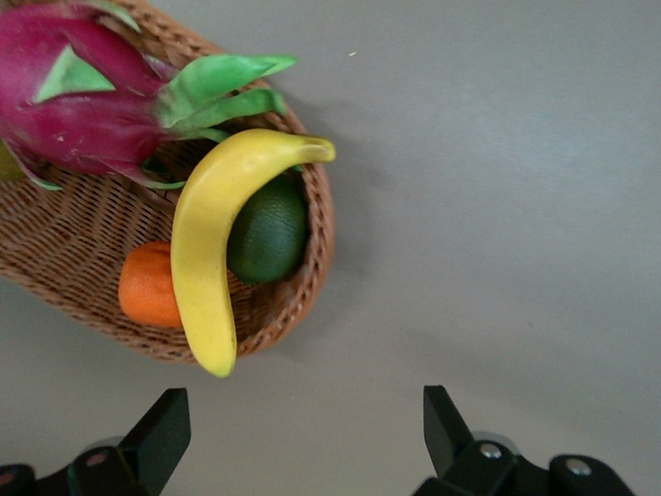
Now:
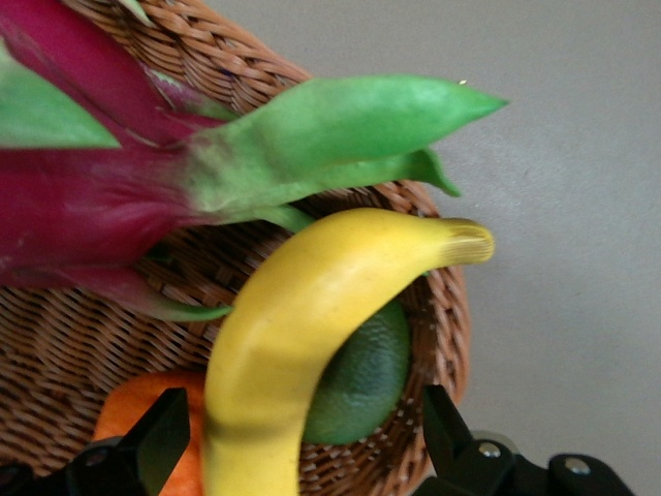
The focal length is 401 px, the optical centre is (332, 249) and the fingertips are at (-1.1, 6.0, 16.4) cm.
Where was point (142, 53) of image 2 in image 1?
[145, 46]
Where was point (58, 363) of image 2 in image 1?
[106, 242]
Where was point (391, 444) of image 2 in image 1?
[292, 285]
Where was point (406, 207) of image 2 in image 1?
[287, 130]
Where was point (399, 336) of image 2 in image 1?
[291, 211]
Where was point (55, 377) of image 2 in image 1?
[104, 251]
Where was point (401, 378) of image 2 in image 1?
[293, 238]
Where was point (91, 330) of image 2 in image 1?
[124, 221]
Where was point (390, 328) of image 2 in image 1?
[285, 205]
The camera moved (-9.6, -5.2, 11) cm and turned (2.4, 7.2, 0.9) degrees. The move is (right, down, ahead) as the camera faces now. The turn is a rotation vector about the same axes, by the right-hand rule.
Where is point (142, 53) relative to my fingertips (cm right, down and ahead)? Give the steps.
In image 1: (145, 46)
Lens distortion: too large to triangulate
Estimated depth ≈ 15.2 cm
Right of the camera = (x - centre x) * depth / focal length = (142 - 332) * 15.2 / 401 = -7.2 cm
Down from the camera = (y - centre y) * depth / focal length = (53 - 249) * 15.2 / 401 = -7.4 cm
From the fingertips = (right, down, depth) - fingertips = (-7.2, -7.4, 15.2) - (-1.1, 6.0, 16.4) = (-6.1, -13.4, -1.2) cm
Is that point where the fingertips would close? no
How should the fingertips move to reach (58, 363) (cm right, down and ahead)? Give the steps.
In image 1: (106, 242)
Lens distortion: small
With the camera's turn undone = (106, 242) rotated by (-2.4, -7.2, -0.9) degrees = (34, 263)
Parallax in y = 263 - 363 = -100 px
Pixels from centre = 263 - 249 = 14 px
Depth = (focal length * move down - pixels from centre * move ahead) / parallax = (401 * (-5.2) - 14 * 11) / (-100) = (-2085.2 - 154) / (-100) = -2239.2 / (-100) = 22.4 cm
Right of the camera ≈ -15.5 cm
Down from the camera ≈ 6.4 cm
From the fingertips = (right, down, depth) - fingertips = (-15.5, 6.4, 22.4) - (-1.1, 6.0, 16.4) = (-14.4, 0.4, 6.0) cm
Is that point where the fingertips would close? no
